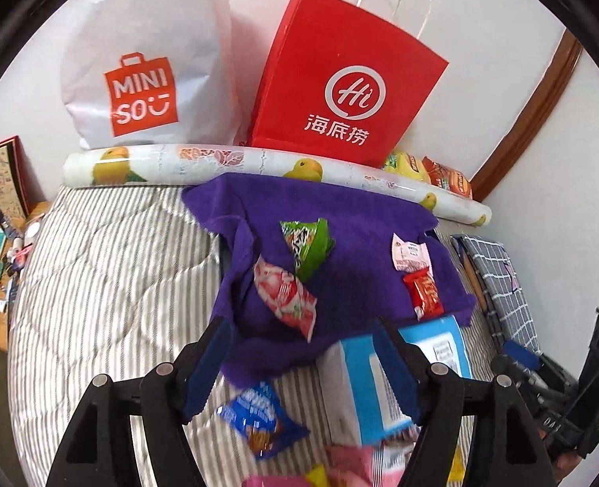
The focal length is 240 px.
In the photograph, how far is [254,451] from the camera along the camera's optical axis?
5.36 inches

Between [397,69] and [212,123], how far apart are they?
0.25m

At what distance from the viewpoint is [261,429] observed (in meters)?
0.15

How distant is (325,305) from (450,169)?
51.5 centimetres

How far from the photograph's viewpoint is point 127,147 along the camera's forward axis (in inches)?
8.68

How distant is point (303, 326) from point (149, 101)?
0.947ft

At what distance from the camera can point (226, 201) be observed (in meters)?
0.25

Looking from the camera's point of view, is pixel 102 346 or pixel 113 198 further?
pixel 113 198

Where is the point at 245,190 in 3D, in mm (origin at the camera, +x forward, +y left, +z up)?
(281, 65, 63)

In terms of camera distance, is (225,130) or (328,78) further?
(225,130)

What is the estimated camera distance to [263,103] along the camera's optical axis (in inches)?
10.76

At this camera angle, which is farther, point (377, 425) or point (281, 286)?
point (281, 286)

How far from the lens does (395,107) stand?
0.29 m

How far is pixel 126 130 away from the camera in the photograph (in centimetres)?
21.2

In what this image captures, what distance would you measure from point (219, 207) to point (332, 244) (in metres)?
0.14

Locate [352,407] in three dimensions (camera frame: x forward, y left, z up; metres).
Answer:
(0.143, -0.038, -0.117)

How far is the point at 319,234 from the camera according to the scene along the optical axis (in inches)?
8.78

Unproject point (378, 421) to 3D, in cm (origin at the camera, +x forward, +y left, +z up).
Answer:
(13.6, -5.9, -13.0)

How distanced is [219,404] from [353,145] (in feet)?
1.21

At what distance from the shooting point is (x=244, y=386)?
17.2 cm

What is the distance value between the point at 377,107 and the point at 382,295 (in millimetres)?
255

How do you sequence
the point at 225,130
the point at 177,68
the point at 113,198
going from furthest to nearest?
the point at 225,130 > the point at 113,198 > the point at 177,68

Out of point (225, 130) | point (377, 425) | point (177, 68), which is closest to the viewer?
point (377, 425)
